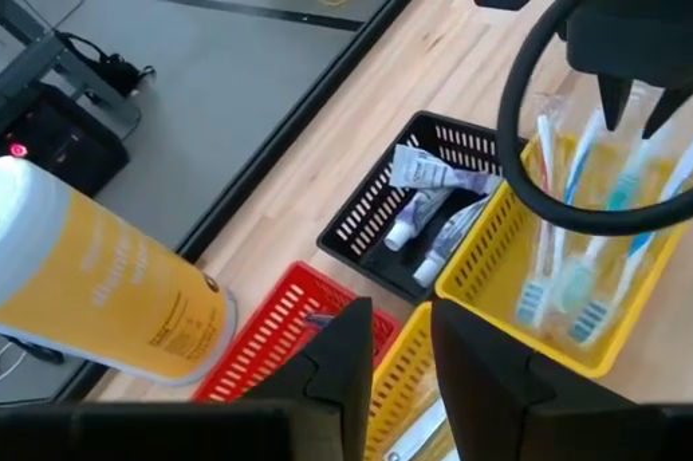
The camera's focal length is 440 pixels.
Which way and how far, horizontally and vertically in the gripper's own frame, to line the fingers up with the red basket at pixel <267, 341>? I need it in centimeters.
The in-plane displacement from the gripper axis to the red basket at pixel <267, 341> amounts to 9 cm to the left and 14 cm down.
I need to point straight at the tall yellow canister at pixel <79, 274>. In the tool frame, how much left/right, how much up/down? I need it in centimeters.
The sideways and vertical offset from the gripper's axis to the tall yellow canister at pixel <79, 274> is 20 cm to the left and 6 cm down.
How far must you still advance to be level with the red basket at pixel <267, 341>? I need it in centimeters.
21 cm along the approach axis.
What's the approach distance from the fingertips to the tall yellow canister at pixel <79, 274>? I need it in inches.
Still 6 in.
